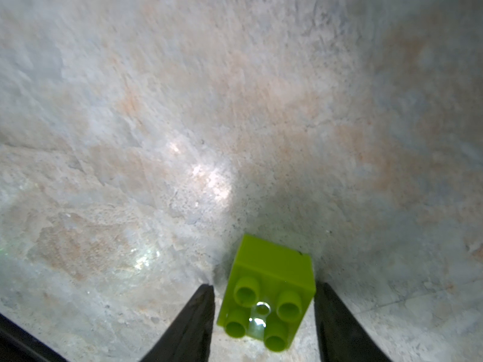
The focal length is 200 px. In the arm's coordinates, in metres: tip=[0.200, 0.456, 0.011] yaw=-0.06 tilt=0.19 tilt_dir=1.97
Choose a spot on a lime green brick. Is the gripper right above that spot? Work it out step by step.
Lime green brick: at (270, 292)
Going straight down, the gripper lands at: (262, 295)
Offset right in the image ~ 0.004 m
Offset up in the image ~ 0.014 m
Image right, in the arm's axes = (cos(yaw), sin(yaw)) = (cos(-0.06), sin(-0.06)) = (0.998, -0.060)
Image up, in the arm's axes = (-sin(yaw), cos(yaw)) = (0.060, 0.998)
Move = offset right * image right + offset up * image up = 0.004 * (0.998, -0.060) + 0.014 * (0.060, 0.998) = (0.005, 0.014) m
New position = tip + move = (0.200, 0.456) + (0.005, 0.014) = (0.205, 0.470) m
Distance to move = sqrt(0.005**2 + 0.014**2) = 0.015 m
Lined up (within 0.02 m)? 0.015 < 0.02, so yes
